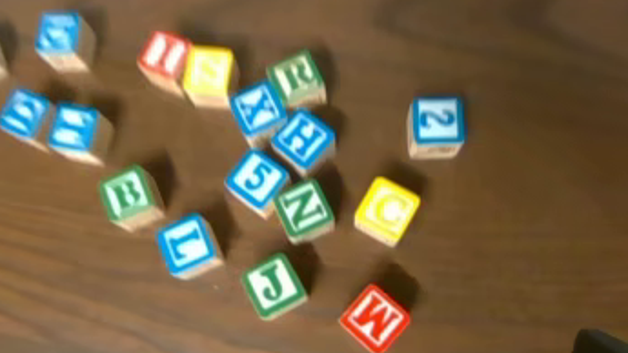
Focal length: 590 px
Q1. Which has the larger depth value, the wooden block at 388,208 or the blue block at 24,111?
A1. The blue block is farther.

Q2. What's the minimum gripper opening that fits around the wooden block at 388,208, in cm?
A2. About 3 centimetres across.

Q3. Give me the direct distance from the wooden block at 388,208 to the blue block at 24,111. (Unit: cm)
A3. The distance is about 25 centimetres.

